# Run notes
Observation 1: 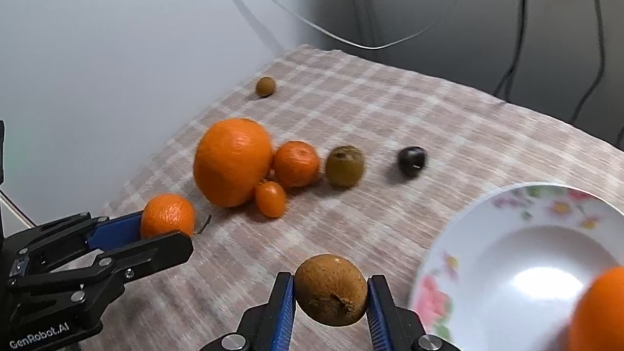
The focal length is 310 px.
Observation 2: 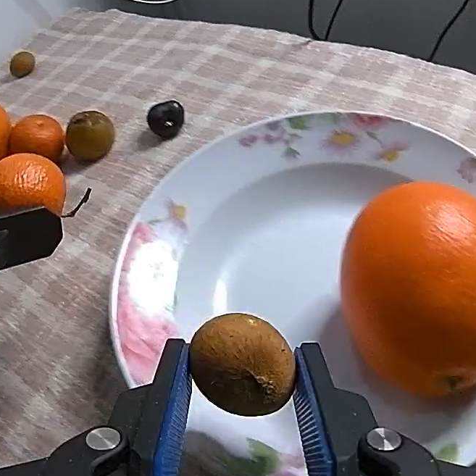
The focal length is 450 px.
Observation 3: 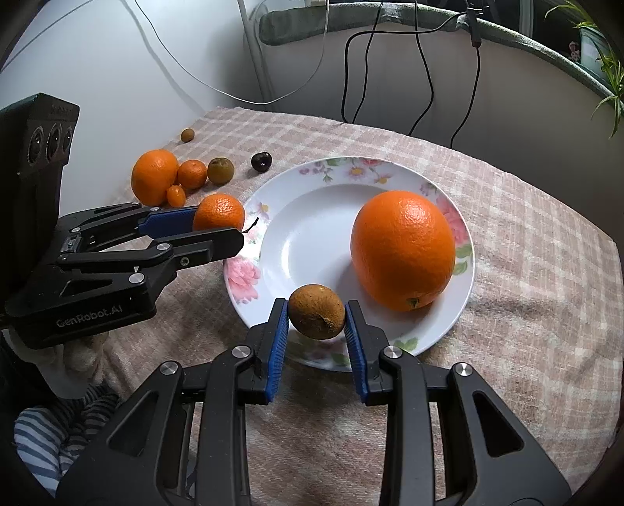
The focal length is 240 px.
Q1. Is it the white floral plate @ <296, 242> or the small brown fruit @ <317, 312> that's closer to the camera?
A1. The small brown fruit.

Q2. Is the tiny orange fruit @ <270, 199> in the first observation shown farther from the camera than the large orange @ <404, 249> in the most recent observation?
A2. Yep.

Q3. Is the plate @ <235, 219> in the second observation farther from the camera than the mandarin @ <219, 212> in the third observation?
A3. Yep.

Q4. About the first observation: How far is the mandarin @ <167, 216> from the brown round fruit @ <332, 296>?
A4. 10.3cm.

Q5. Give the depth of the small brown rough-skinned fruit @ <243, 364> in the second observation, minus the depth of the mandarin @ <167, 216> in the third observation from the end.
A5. -4.6cm.

